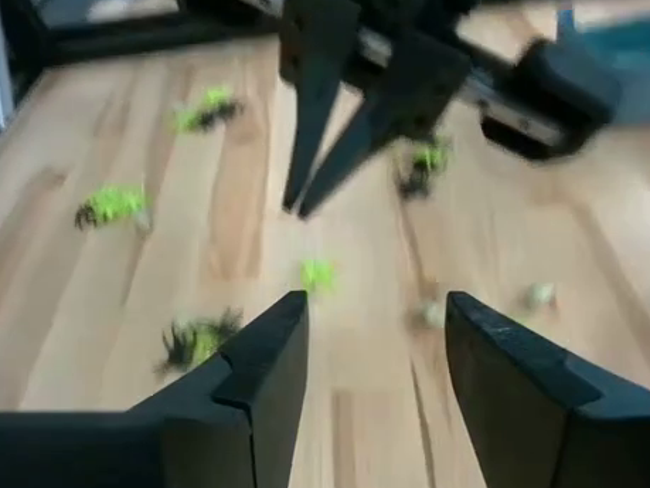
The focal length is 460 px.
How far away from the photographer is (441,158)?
343mm

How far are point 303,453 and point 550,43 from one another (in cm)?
20.7

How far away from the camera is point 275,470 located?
7.3cm

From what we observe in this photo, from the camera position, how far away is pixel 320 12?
0.162 m

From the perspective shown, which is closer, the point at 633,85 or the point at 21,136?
the point at 633,85

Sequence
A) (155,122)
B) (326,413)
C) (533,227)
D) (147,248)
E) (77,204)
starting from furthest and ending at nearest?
1. (155,122)
2. (77,204)
3. (147,248)
4. (533,227)
5. (326,413)

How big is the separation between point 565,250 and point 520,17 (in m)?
0.313

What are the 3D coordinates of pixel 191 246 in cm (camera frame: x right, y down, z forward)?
(-9.2, 0.1, 32.3)

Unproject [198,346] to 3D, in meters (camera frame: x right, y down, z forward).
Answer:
(-0.072, 0.058, 0.266)

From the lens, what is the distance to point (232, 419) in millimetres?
55

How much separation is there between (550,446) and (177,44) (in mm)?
560

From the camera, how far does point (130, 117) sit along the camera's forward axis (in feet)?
1.466

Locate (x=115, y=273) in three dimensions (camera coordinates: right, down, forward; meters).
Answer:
(-0.142, 0.020, 0.318)

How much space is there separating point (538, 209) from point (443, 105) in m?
0.157

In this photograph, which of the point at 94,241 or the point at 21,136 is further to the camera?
the point at 21,136

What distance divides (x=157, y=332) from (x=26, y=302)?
104 millimetres

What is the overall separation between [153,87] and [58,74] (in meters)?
0.137

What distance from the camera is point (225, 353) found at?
0.075 m

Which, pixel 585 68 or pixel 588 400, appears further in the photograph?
pixel 585 68

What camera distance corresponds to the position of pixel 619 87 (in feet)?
0.554

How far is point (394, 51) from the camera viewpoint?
0.164 metres

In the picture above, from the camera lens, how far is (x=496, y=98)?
18.3cm

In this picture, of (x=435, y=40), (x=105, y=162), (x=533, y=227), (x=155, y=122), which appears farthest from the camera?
(x=155, y=122)
